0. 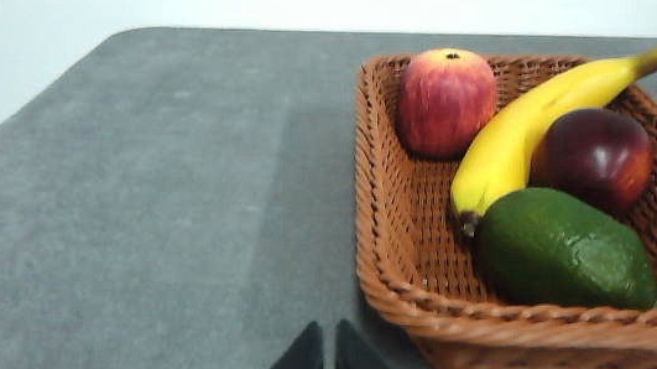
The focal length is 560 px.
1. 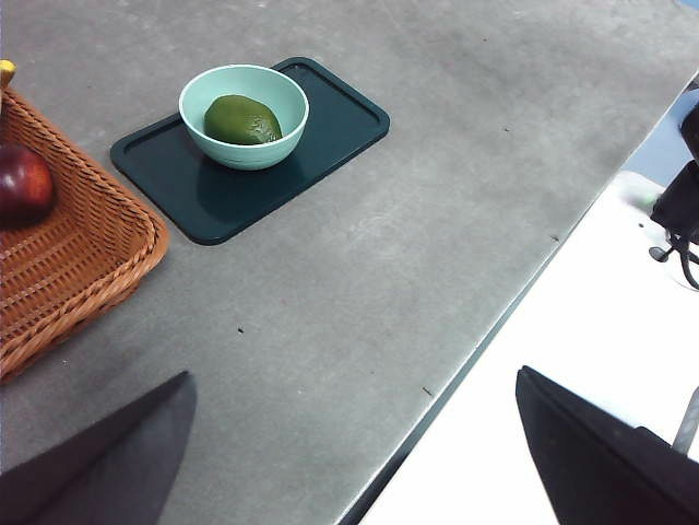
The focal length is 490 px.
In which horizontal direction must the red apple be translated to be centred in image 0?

left

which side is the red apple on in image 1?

left

